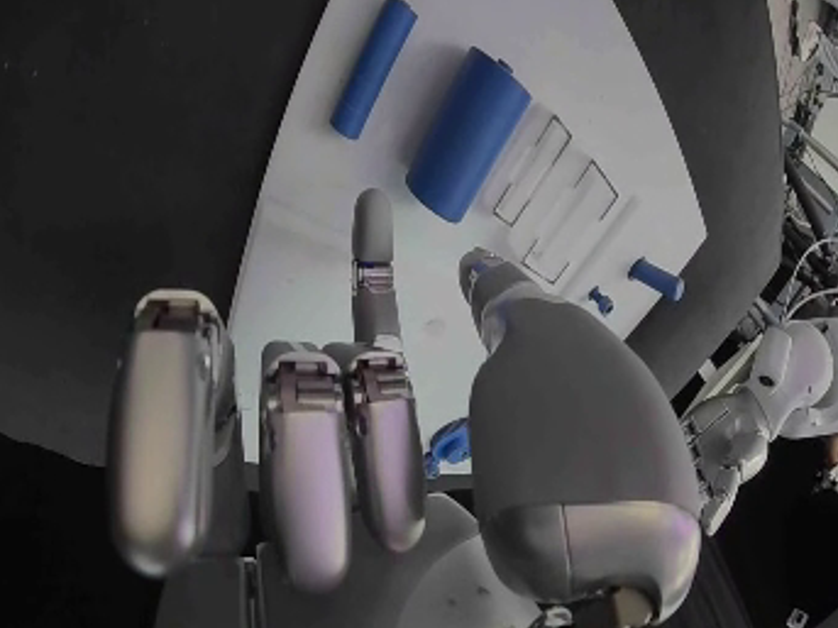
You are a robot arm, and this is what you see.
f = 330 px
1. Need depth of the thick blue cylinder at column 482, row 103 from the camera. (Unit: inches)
4.8in
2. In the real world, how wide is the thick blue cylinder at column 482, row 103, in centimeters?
2.9cm
